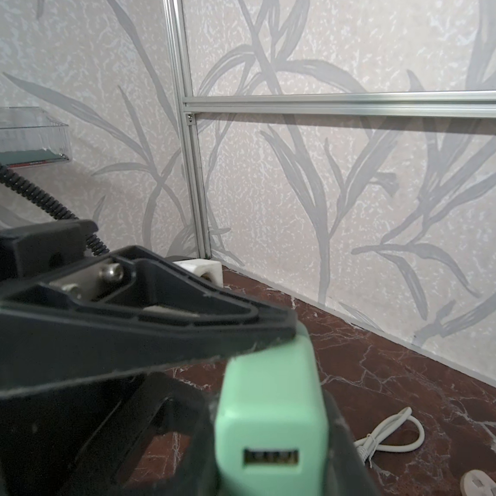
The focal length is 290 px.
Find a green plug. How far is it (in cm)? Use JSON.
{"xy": [272, 424], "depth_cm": 6.4}
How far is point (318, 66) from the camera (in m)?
0.514
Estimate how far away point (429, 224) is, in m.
0.481
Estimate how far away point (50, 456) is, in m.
0.090
